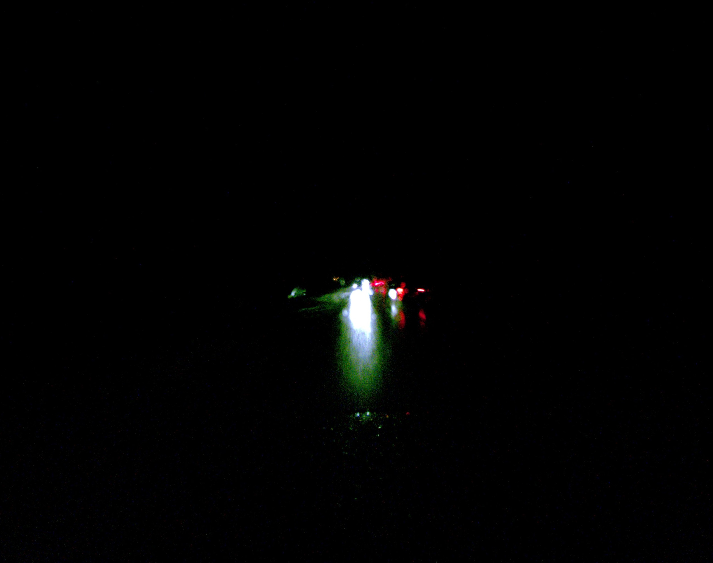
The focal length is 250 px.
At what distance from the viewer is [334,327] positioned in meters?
9.35

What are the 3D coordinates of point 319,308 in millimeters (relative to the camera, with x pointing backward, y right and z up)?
(-16412, -2537, -1593)

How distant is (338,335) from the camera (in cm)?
804

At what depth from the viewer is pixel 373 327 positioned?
29.7ft

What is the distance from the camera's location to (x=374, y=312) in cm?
1313

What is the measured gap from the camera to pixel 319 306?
18.1 meters

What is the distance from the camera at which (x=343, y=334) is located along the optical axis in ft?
26.6

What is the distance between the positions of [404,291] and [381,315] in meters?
3.05

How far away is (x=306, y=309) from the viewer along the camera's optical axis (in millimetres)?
16371

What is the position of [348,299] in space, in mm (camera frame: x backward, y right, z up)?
(-22853, -868, -1389)

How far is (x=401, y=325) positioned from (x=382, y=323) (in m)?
0.90

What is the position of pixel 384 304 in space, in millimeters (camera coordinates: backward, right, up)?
(-17127, 1851, -1381)

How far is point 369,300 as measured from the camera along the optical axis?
21.0 m

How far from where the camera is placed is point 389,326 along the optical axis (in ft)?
30.2
